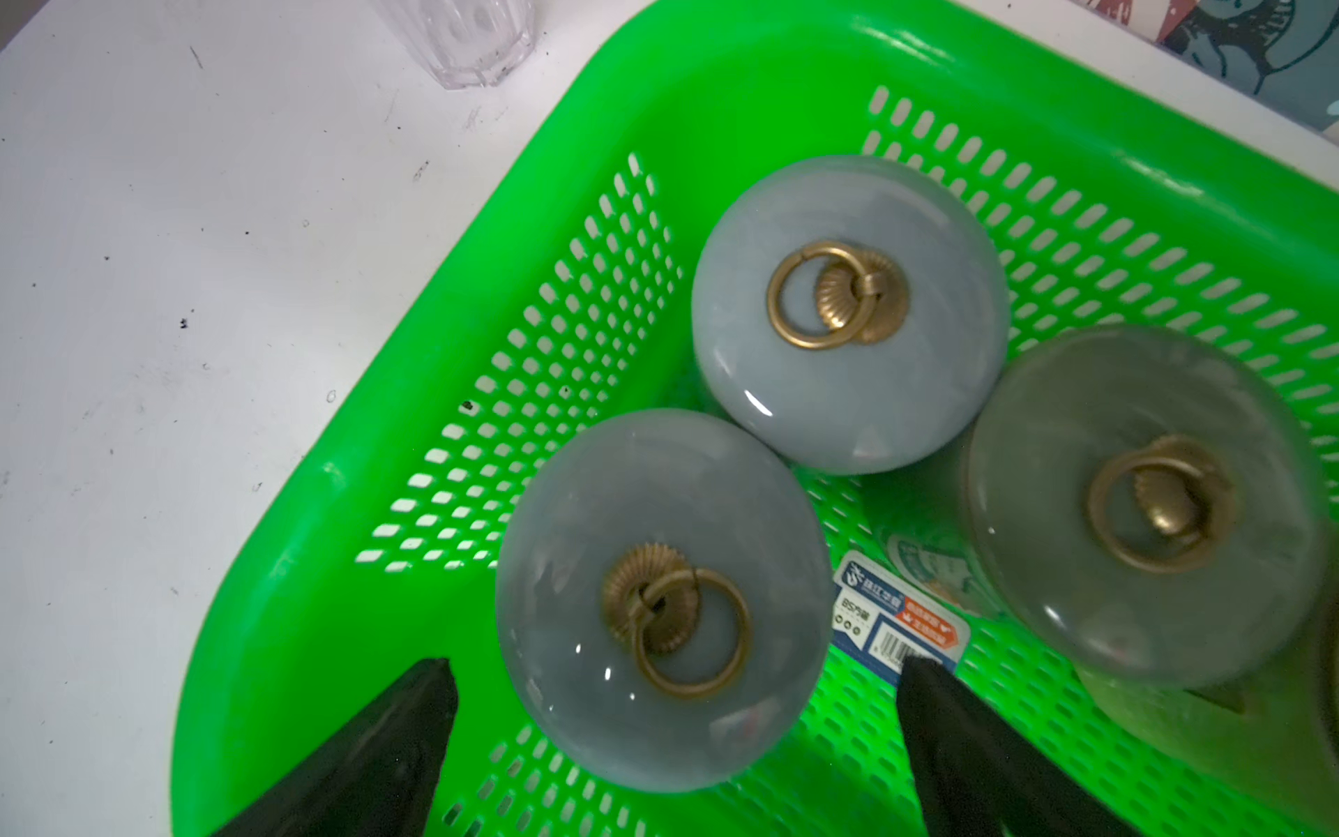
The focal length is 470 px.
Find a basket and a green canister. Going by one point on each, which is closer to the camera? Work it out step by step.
Basket: pixel (1146, 222), depth ≈ 12.5 cm
Green canister: pixel (1118, 513), depth ≈ 10.2 cm
Comparison: 10.2 < 12.5
Answer: green canister
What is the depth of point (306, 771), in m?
0.07
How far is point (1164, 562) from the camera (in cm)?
9.8
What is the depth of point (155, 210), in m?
0.23
